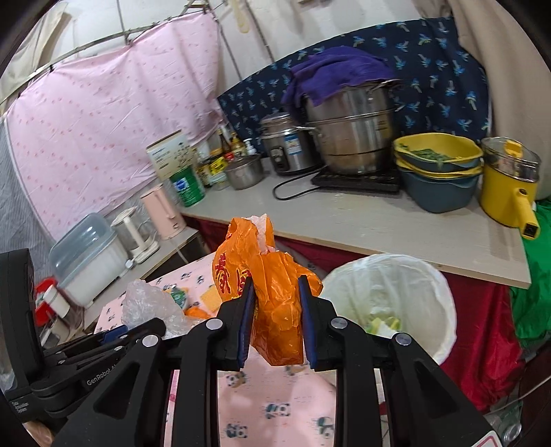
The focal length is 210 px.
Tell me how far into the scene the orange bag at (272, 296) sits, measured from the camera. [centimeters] 10.8cm
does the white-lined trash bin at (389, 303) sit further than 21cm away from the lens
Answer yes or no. yes
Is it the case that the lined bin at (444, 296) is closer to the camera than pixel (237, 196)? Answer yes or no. yes
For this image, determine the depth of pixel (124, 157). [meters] 0.857m
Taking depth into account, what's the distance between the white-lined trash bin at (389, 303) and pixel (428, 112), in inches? 27.8in
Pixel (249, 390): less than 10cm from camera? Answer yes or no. no
